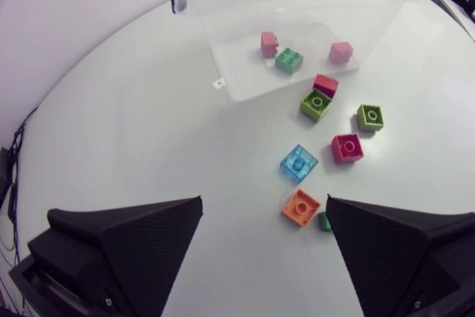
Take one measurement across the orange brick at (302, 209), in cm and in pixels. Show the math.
Real size ≈ 3.3 cm
Edges: (288, 199), (312, 216)
Size in pixels = √((312 - 288)² + (216 - 199)²) = 29 px
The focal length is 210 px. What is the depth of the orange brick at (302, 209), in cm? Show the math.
Distance from the camera = focal length × real size / size in pixels = 210 × 3.3 / 29 = 23.9 cm
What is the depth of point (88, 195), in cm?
23.5
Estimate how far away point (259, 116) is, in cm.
27.6
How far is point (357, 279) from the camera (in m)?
0.068
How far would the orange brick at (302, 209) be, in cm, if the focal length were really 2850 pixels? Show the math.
Distance from the camera = focal length × real size / size in pixels = 2850 × 3.3 / 29 = 324.3 cm
